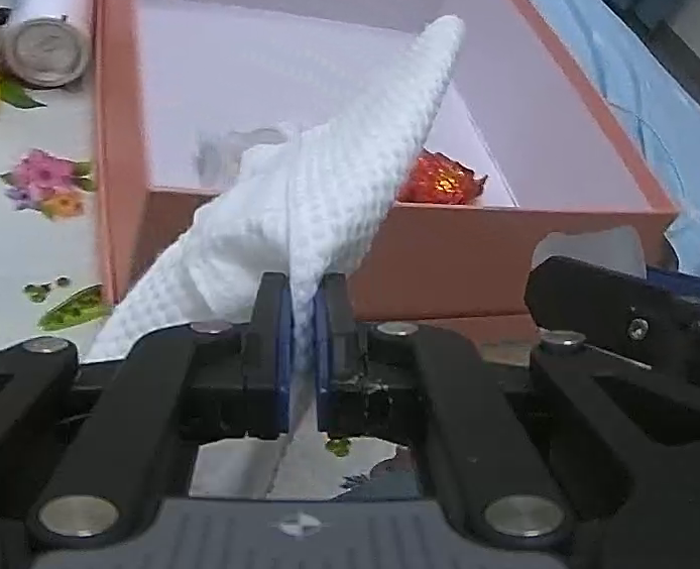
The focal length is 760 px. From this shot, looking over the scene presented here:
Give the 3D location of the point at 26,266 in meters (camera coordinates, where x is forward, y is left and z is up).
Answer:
(0.381, 0.172, 0.004)

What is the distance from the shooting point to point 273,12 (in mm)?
609

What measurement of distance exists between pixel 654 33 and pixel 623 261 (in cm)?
248.0

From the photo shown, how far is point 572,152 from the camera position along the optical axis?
0.499m

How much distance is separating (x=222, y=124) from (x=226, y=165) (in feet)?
0.192

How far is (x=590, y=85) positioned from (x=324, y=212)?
15.09 inches

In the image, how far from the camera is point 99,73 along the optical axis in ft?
1.515

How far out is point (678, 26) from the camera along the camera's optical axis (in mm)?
2302

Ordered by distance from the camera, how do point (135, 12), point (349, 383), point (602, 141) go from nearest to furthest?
point (349, 383), point (135, 12), point (602, 141)

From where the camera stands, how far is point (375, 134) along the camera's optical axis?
0.163m

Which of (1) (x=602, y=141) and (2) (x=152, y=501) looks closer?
(2) (x=152, y=501)

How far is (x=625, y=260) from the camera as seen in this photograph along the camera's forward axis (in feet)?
0.640

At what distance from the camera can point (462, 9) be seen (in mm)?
617

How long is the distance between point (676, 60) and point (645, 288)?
245.0cm

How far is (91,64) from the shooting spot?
18.95 inches

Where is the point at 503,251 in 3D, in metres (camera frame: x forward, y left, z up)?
(0.389, -0.080, 0.016)

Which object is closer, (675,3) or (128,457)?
(128,457)

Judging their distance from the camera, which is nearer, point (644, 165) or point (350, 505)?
point (350, 505)

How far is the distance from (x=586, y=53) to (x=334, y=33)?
325 millimetres

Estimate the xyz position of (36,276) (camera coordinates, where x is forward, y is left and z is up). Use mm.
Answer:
(379, 165, -1)

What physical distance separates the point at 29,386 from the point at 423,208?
27.0cm

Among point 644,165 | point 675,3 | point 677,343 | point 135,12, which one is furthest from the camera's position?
point 675,3

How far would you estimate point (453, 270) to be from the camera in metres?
0.390
